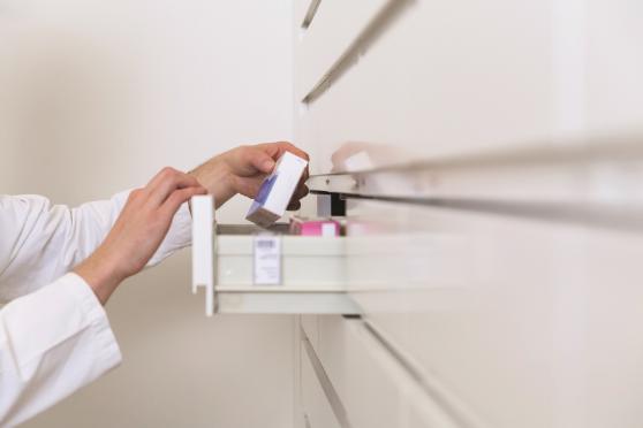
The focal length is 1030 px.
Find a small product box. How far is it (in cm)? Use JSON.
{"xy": [277, 190], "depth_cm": 140.1}
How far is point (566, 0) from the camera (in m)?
0.760
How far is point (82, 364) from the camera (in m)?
1.483
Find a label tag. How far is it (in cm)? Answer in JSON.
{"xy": [267, 260], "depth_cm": 122.6}
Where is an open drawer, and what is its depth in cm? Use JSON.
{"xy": [286, 269], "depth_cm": 123.7}
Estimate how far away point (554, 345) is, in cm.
77.9
